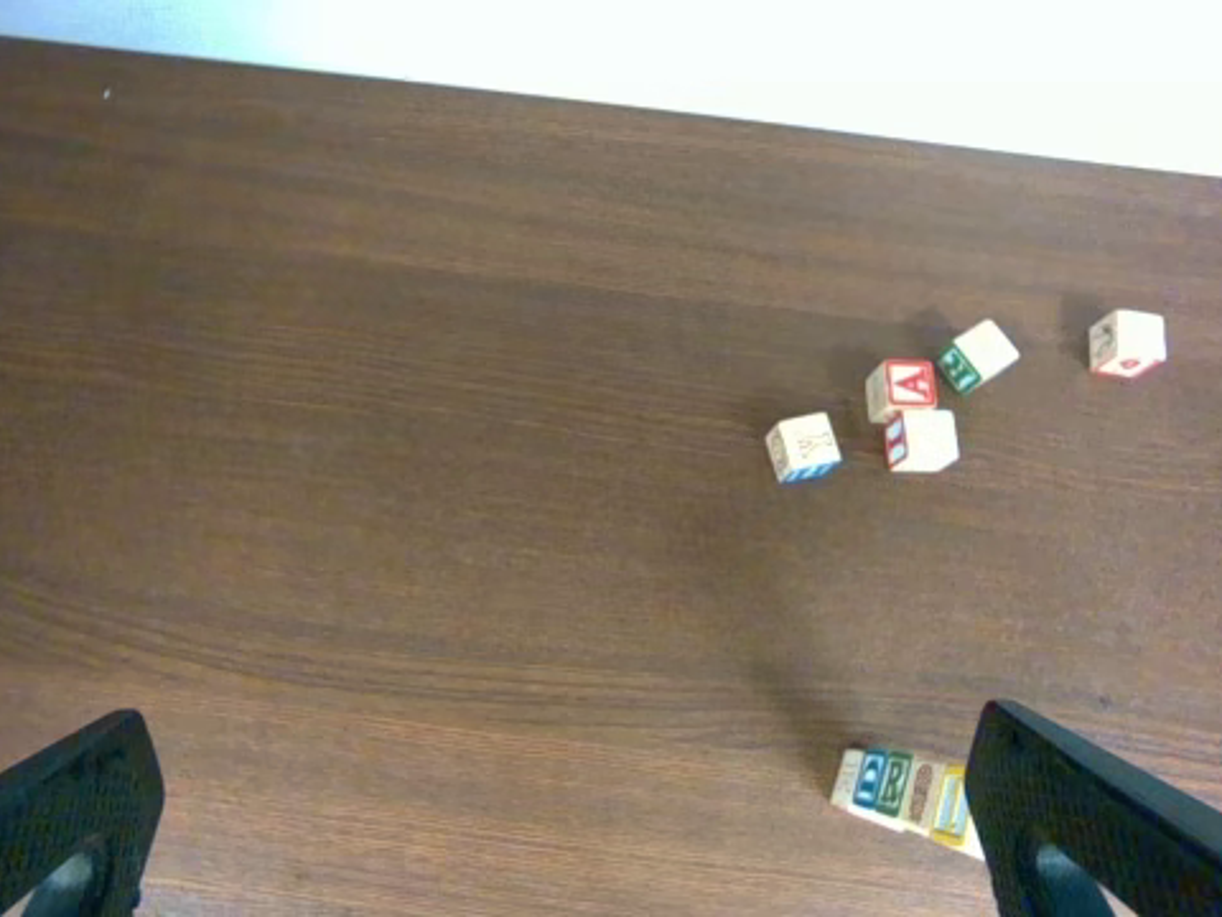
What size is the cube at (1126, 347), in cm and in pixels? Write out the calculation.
Physical size ~ 4.2 cm
Edge pixels: (1126, 312), (1126, 378)
Size in the image = 378 - 312 = 66 px
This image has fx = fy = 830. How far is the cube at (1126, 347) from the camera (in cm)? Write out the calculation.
Distance = focal length * physical size / size in the image = 830 * 4.2 / 66 = 52.8 cm
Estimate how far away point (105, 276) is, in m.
0.532
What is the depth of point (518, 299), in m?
0.538
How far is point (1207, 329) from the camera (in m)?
0.551
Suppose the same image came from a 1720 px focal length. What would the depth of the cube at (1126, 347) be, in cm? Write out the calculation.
Distance = focal length * physical size / size in the image = 1720 * 4.2 / 66 = 109.5 cm
